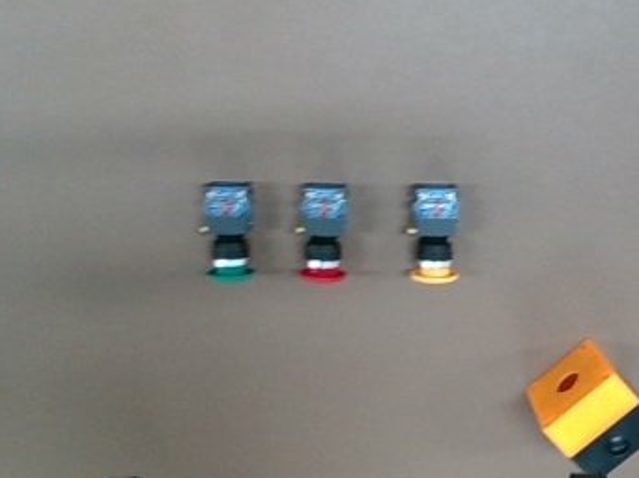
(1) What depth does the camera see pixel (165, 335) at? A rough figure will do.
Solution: 0.64 meters
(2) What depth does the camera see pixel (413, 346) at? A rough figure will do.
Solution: 0.62 meters
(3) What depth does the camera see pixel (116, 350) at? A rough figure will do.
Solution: 0.64 meters
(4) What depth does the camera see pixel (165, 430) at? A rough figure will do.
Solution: 0.66 meters
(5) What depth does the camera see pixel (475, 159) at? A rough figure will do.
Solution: 0.57 meters
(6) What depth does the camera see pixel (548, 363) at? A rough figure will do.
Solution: 0.61 meters
